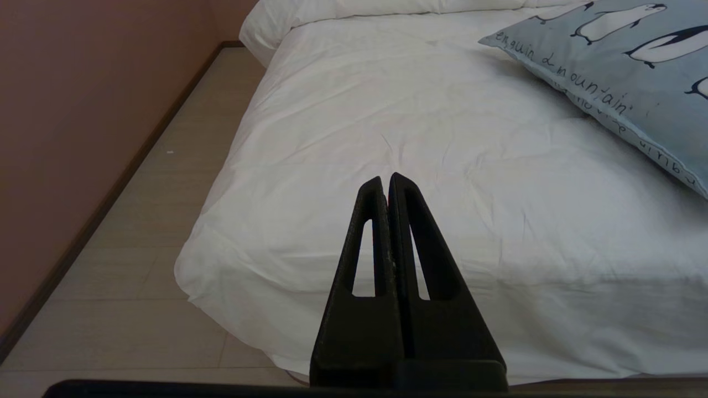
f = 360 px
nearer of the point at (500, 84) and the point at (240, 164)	The point at (240, 164).
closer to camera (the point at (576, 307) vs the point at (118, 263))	The point at (576, 307).
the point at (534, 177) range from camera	511 mm.
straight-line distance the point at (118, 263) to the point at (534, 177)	1215 mm.
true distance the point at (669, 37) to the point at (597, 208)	294 mm.
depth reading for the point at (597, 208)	469 mm.
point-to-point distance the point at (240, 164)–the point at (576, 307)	516 mm.
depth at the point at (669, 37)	522 mm.
